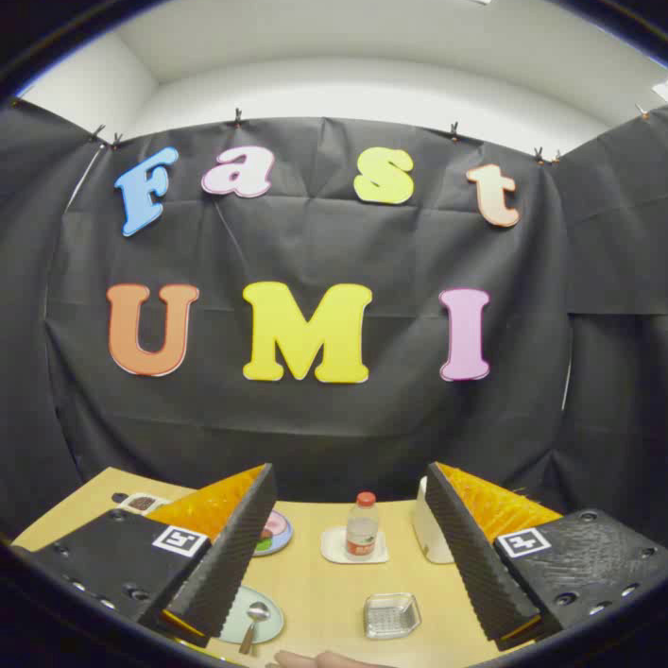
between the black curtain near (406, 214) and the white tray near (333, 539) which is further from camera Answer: black curtain
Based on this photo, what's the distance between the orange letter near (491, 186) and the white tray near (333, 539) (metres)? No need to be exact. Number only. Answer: 1.28
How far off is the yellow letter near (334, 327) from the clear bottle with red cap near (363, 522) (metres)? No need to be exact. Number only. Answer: 0.55
